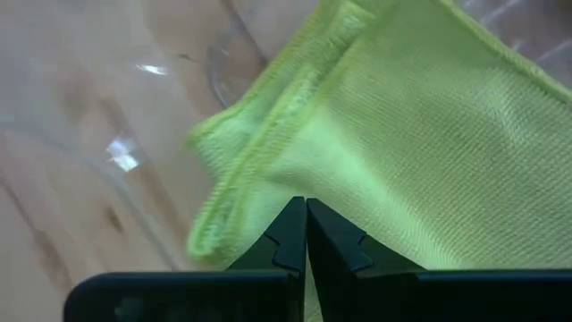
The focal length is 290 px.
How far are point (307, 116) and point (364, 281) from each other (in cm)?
8.8

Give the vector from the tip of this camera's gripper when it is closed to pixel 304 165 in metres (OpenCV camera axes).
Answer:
(-0.002, -0.016, 0.022)

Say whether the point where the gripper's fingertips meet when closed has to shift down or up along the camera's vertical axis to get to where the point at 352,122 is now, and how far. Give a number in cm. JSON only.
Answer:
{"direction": "up", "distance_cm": 3.6}

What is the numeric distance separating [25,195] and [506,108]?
294 mm

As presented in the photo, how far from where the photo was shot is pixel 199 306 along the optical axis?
0.115 ft

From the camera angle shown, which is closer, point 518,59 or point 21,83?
point 518,59

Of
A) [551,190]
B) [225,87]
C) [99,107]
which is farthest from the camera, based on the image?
[99,107]

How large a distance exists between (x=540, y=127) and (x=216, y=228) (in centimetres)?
14.4

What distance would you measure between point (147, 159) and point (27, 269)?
0.14 metres

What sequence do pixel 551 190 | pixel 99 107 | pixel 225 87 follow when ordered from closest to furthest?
pixel 551 190
pixel 225 87
pixel 99 107

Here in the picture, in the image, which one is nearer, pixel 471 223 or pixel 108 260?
pixel 471 223

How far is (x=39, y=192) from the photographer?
20.3cm

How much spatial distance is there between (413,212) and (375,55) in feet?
0.23

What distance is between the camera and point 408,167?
5.04 inches

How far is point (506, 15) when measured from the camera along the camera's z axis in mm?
124

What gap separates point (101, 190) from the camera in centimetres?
19.0

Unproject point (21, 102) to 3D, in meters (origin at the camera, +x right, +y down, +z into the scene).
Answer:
(-0.177, -0.039, 0.193)

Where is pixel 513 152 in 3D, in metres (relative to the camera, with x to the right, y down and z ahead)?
(0.093, -0.003, 0.116)

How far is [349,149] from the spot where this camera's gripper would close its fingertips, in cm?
3.7

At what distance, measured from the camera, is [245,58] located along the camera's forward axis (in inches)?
6.05

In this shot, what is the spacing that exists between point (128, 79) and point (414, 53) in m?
0.16

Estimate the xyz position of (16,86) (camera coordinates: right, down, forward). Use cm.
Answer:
(-17.9, -5.0, 19.2)

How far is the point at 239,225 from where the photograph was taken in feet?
0.45

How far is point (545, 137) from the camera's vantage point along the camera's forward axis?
4.45 inches

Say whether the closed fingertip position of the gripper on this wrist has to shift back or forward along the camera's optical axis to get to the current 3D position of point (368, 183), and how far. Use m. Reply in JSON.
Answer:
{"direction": "forward", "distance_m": 0.020}

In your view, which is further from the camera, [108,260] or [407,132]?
[108,260]

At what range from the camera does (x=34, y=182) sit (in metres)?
0.20
